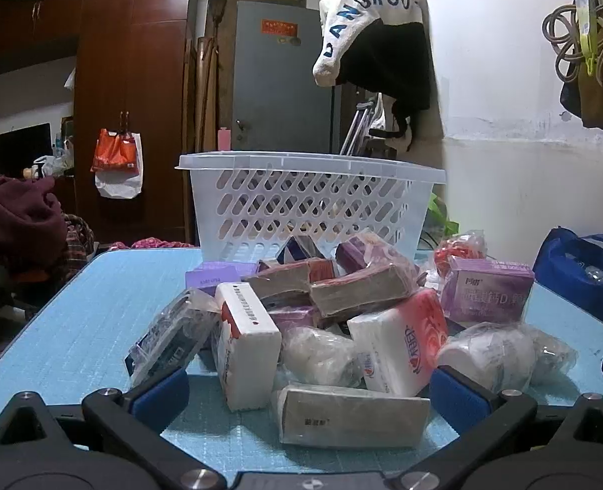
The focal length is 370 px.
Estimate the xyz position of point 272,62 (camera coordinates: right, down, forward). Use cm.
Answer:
(-22.3, -139.9, 260.1)

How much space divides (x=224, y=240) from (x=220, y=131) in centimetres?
256.5

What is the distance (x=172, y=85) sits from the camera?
7.269ft

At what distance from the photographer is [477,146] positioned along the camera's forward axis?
3.721 ft

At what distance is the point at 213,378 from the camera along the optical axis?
224 mm

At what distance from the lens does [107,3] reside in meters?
1.927

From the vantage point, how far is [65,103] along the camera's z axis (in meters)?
2.440

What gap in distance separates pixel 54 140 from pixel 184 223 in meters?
1.441

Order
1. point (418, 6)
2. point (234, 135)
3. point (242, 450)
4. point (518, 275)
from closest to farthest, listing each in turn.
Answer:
point (242, 450)
point (518, 275)
point (418, 6)
point (234, 135)

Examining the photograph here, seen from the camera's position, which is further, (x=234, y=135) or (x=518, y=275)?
(x=234, y=135)

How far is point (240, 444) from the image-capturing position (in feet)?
0.560

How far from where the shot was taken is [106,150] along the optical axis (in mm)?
2165

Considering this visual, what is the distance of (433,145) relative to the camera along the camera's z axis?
141.9cm

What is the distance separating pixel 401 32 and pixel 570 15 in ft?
3.208

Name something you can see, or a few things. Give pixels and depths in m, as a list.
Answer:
- blue table [74, 330]: 0.266 m
- purple box [487, 292]: 0.236 m
- white slotted basket [309, 202]: 0.378 m
- pink tissue pack [402, 345]: 0.201 m
- wrapped grey pack [352, 415]: 0.160 m

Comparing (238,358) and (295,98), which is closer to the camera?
(238,358)

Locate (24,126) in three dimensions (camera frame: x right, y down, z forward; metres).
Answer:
(-2.324, -1.076, 2.397)

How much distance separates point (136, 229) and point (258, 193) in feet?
7.545
